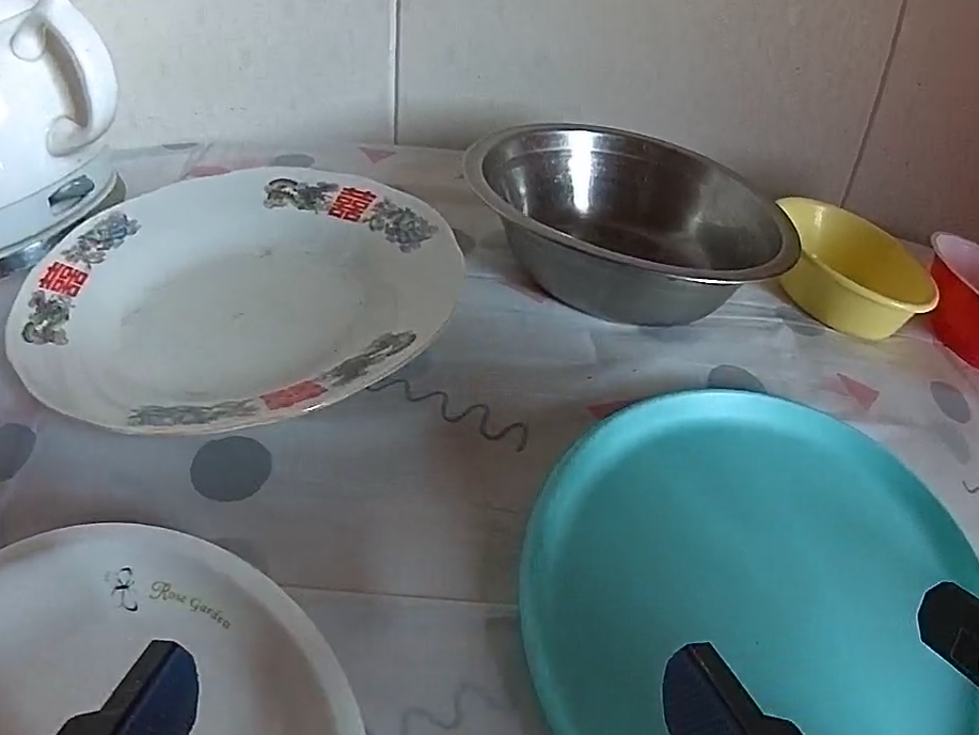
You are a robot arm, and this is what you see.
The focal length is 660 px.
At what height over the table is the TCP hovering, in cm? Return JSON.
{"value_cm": 5.9}
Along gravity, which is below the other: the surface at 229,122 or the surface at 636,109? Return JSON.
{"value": "surface at 229,122"}
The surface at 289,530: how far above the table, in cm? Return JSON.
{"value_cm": 0.0}
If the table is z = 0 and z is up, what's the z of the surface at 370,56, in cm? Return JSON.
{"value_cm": 6.6}
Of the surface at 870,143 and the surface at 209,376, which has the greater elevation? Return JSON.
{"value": "surface at 870,143"}
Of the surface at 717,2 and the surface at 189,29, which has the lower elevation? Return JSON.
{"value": "surface at 189,29"}
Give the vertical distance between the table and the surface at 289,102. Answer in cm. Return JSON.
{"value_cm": 3.1}
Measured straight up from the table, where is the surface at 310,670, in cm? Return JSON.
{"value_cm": 2.3}
